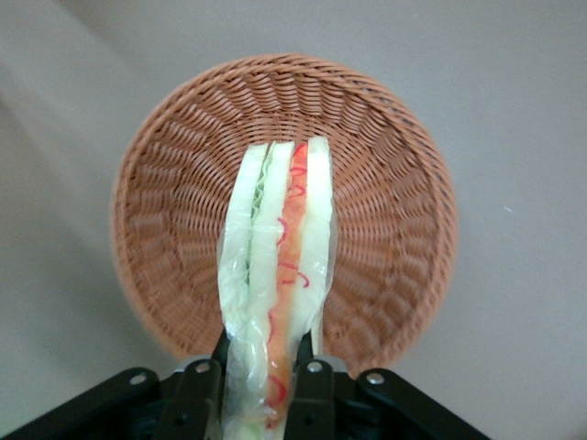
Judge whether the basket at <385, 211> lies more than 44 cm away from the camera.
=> no
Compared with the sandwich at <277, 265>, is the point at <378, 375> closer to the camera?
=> yes
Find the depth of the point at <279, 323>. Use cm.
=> Estimated at 13.6 cm.
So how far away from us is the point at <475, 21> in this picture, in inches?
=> 12.1 in.
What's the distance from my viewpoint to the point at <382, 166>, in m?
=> Maybe 0.324 m.
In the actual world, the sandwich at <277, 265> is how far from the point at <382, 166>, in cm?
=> They're about 21.2 cm apart.
